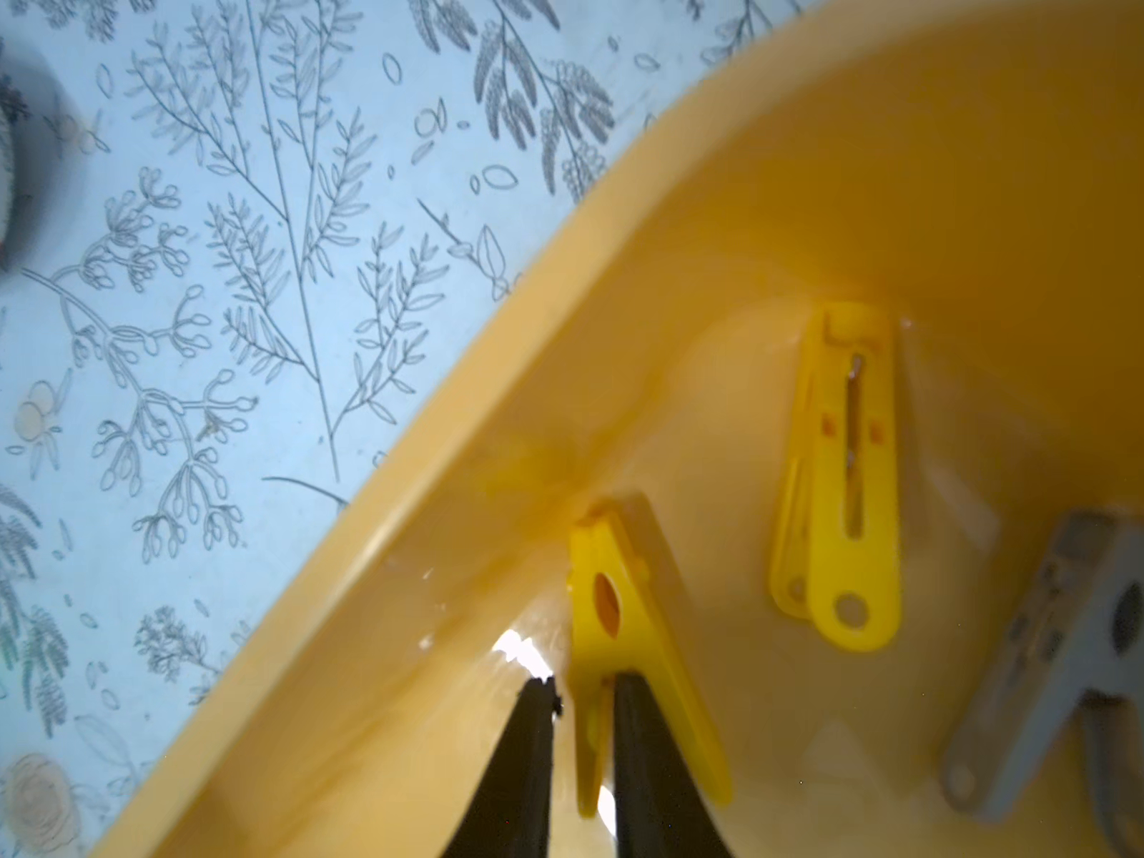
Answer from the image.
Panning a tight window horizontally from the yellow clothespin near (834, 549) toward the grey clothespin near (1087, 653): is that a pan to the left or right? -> right
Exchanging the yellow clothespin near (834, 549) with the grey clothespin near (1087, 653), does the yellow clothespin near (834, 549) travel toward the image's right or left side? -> right
